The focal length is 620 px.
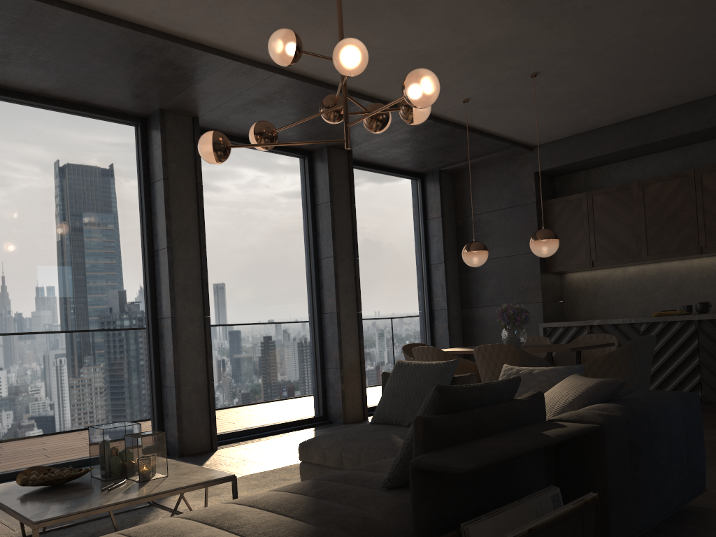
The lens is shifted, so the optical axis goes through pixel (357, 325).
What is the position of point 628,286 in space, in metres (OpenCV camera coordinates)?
(3.11, -0.44, 7.08)

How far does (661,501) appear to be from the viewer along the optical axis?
2721 millimetres

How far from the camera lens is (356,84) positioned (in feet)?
17.0

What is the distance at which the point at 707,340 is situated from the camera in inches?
236

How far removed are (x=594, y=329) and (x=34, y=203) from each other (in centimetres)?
561

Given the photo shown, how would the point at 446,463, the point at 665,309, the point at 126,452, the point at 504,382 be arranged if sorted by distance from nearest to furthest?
the point at 446,463
the point at 504,382
the point at 126,452
the point at 665,309

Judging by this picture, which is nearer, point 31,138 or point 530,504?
point 530,504

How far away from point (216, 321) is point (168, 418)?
3.44 ft

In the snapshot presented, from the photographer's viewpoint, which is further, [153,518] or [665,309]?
[665,309]

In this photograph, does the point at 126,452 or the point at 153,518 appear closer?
the point at 126,452

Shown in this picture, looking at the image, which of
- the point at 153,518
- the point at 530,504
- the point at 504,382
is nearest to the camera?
the point at 530,504

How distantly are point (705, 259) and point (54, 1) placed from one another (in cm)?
627

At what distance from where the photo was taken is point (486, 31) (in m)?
4.37

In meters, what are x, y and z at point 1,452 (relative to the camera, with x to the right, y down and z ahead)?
(-2.67, 0.95, 4.63)

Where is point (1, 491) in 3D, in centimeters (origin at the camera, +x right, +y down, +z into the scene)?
(-172, 80, 298)

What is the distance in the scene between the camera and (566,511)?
80.3 inches

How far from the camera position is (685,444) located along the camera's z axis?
294 centimetres

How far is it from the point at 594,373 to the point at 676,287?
9.30 feet

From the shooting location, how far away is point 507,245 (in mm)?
7658

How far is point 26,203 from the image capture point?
483 centimetres

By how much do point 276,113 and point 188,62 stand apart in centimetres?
124

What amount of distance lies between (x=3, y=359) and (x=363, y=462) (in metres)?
3.04

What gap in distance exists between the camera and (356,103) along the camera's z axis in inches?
148
